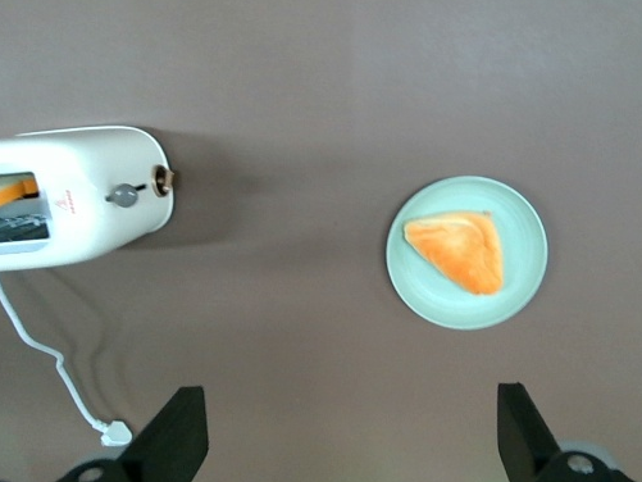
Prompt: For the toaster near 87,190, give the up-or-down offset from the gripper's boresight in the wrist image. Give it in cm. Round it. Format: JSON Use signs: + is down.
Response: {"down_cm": -3}

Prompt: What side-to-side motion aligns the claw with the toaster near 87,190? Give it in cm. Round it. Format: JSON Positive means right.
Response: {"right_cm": -28}

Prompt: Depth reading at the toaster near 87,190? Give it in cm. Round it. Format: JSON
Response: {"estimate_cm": 47}

